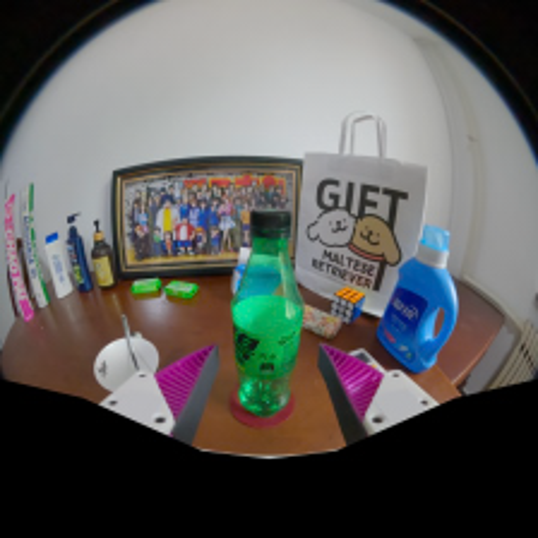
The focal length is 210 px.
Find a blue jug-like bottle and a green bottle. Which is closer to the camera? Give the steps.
Blue jug-like bottle: pixel (423, 287), depth ≈ 26.0 cm
Green bottle: pixel (267, 306), depth ≈ 16.0 cm
Depths: 16.0 < 26.0
Closer to the camera: green bottle
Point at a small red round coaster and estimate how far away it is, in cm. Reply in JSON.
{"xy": [238, 414], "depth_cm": 22.6}
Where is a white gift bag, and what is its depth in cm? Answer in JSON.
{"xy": [359, 217], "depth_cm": 41.4}
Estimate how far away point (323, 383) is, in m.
0.283
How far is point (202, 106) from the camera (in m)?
0.488
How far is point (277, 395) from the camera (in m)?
0.209
